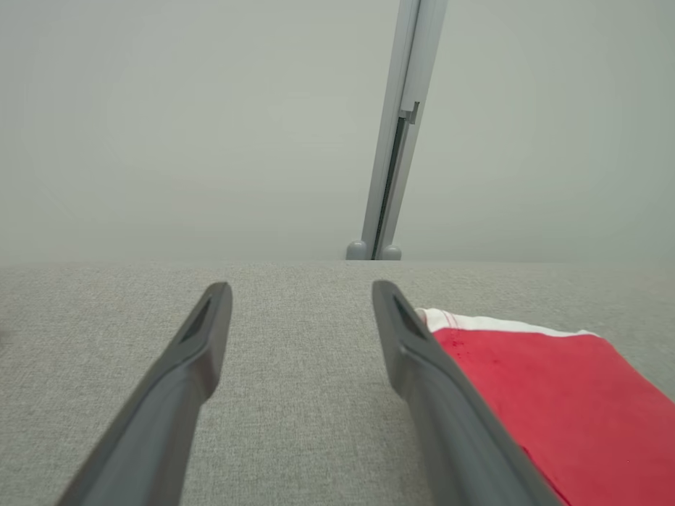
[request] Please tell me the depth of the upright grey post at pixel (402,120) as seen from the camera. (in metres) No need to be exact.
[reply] Around 0.63 metres
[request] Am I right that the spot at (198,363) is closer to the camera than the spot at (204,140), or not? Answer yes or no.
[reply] Yes
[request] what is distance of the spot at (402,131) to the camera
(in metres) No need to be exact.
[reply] Around 0.63 metres
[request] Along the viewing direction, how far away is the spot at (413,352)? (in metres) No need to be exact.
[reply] Around 0.08 metres
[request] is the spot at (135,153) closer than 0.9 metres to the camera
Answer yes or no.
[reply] Yes
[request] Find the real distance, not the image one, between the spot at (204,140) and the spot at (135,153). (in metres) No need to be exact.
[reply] Around 0.12 metres
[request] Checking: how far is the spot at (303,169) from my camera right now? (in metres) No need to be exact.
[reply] Around 0.63 metres
